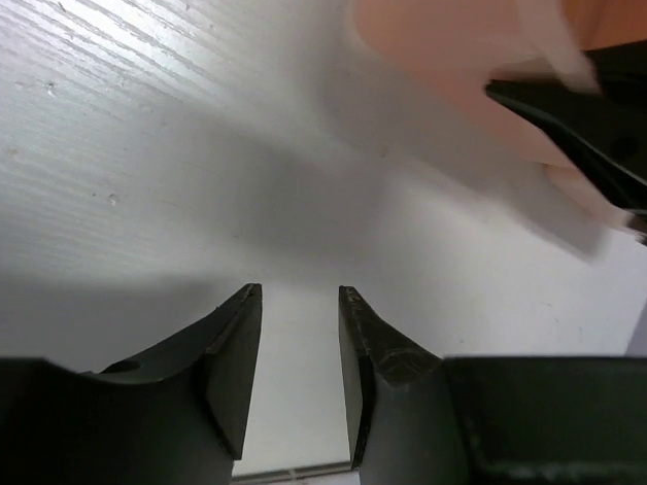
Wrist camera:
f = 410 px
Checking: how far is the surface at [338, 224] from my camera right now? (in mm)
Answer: Close to 223 mm.
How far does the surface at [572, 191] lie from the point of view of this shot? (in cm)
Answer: That's 33 cm.
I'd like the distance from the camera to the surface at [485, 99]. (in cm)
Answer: 22 cm.
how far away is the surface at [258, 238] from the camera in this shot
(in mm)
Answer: 195 mm or so.
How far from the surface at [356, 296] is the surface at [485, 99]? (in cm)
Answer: That's roughly 15 cm.
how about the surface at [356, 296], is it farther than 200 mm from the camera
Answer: No
